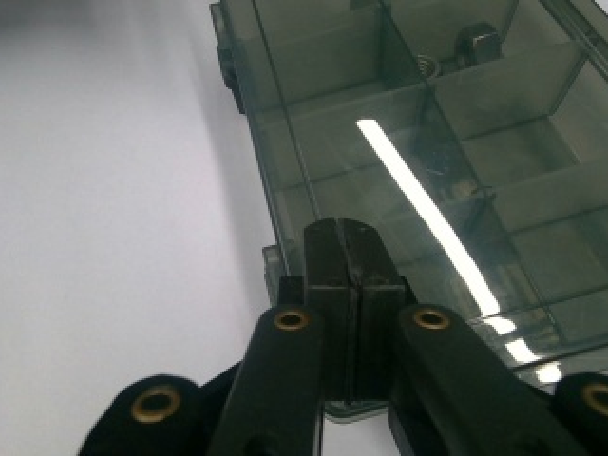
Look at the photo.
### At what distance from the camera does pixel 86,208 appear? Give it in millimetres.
195mm

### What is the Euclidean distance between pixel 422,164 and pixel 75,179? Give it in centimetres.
16.6cm

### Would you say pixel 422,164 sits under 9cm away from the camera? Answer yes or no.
No

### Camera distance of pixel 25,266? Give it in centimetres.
18.4cm

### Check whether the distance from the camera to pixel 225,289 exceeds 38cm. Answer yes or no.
No

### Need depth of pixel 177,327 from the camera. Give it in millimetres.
164mm

